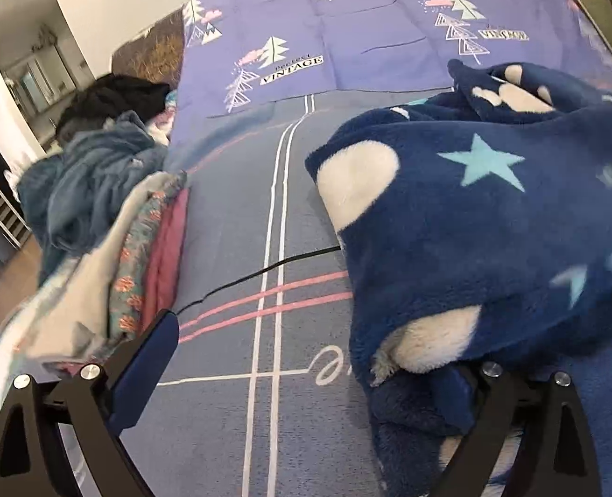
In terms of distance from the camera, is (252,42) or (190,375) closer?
(190,375)

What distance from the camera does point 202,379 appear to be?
0.521 ft

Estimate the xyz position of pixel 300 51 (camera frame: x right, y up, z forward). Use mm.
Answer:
(-9, 502, 611)

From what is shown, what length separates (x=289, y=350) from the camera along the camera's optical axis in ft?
0.467

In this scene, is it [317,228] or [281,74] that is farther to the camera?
[281,74]

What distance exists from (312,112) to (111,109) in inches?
29.35

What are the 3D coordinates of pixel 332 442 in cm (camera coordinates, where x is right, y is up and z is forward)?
(1.2, -8.4, 10.3)

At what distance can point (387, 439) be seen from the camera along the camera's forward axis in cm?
8.5

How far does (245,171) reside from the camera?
0.347m

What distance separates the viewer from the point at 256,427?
12.1cm

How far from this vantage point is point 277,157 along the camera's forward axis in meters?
0.313

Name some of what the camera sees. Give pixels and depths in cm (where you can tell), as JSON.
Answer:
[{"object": "bed", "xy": [269, 440], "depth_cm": 11.3}, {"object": "navy fleece garment", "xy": [497, 225]}]

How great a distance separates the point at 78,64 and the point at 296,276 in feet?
11.521

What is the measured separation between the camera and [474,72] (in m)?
0.201

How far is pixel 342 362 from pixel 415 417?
5.1cm

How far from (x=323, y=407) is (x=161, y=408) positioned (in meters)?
0.127

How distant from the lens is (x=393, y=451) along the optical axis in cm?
8.0

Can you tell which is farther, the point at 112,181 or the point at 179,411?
the point at 112,181
